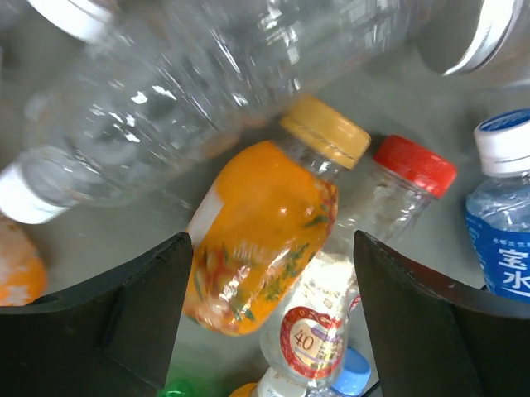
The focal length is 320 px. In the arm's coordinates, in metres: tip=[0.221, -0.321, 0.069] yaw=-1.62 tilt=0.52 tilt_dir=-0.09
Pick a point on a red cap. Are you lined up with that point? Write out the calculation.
Red cap: pixel (415, 163)
Where the gripper would land: (271, 240)
Gap right in the picture ~ 0.068 m
Gap up in the picture ~ 0.032 m
Picture right, in the arm's axes = (cos(yaw), sin(yaw)) = (cos(-1.62), sin(-1.62)) = (-0.049, -0.999)
Picture up, in the arm's axes = (-sin(yaw), cos(yaw)) = (0.999, -0.049)
Move = gap right * picture right + gap up * picture up = 0.068 * (-0.049, -0.999) + 0.032 * (0.999, -0.049) = (0.029, -0.070) m
Target = tip + move = (0.221, -0.321) + (0.029, -0.070) = (0.250, -0.391) m
Length of the move = sqrt(0.029**2 + (-0.070)**2) = 0.076 m
Lined up (within 0.02 m)? 0.076 >= 0.02, so no
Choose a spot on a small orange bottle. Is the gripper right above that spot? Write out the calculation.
Small orange bottle: pixel (263, 219)
Where the gripper would land: (271, 240)
Gap right in the picture ~ -0.004 m
Gap up in the picture ~ 0.015 m
Picture right, in the arm's axes = (cos(yaw), sin(yaw)) = (cos(-1.62), sin(-1.62)) = (-0.049, -0.999)
Picture up, in the arm's axes = (-sin(yaw), cos(yaw)) = (0.999, -0.049)
Move = gap right * picture right + gap up * picture up = -0.004 * (-0.049, -0.999) + 0.015 * (0.999, -0.049) = (0.015, 0.003) m
Target = tip + move = (0.221, -0.321) + (0.015, 0.003) = (0.236, -0.318) m
Length of the move = sqrt(0.015**2 + 0.003**2) = 0.015 m
Lined up (within 0.02 m)? 0.015 < 0.02, so yes
